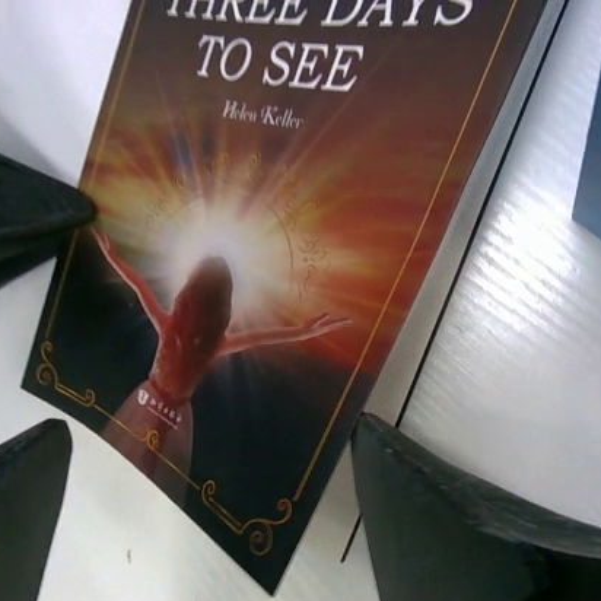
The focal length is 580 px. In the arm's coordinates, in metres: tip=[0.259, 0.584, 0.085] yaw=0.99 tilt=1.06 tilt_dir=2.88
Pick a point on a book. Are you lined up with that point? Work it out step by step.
Book: pixel (295, 153)
Where the gripper would land if it went straight down: (272, 425)
Gap right in the image ~ 0.014 m
Gap up in the image ~ 0.083 m
Image right, in the arm's axes = (cos(yaw), sin(yaw)) = (cos(0.99), sin(0.99)) = (0.549, 0.836)
Image up, in the arm's axes = (-sin(yaw), cos(yaw)) = (-0.836, 0.549)
Move = gap right * image right + gap up * image up = 0.014 * (0.549, 0.836) + 0.083 * (-0.836, 0.549) = (-0.062, 0.057) m
Goal = tip + move = (0.259, 0.584) + (-0.062, 0.057) = (0.197, 0.641) m
Length of the move = sqrt((-0.062)**2 + 0.057**2) = 0.084 m
Lined up (within 0.02 m)? 0.084 >= 0.02, so no
